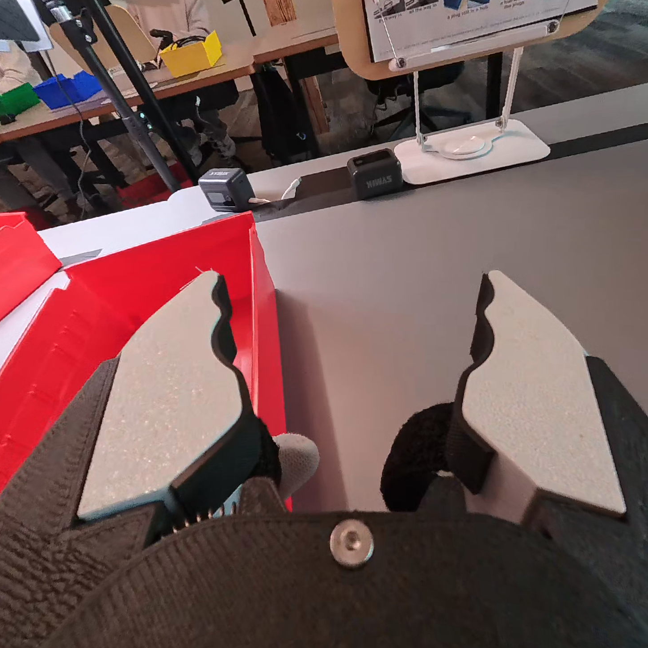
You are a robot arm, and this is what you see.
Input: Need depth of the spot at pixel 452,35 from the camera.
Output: about 42.3 cm
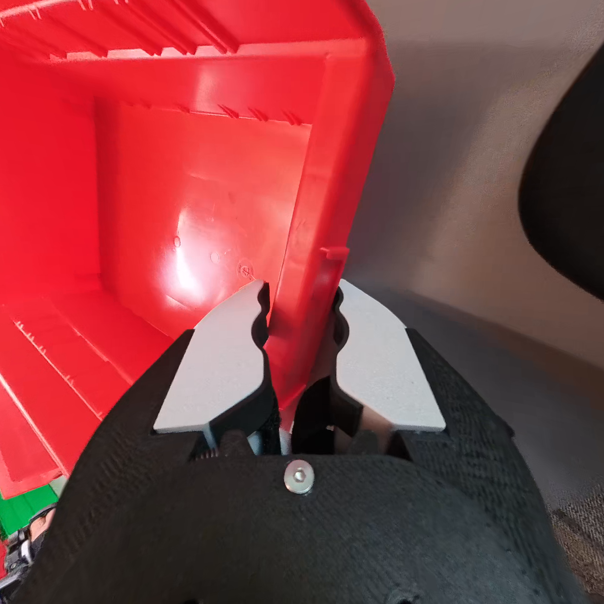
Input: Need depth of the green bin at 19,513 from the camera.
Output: about 62.4 cm
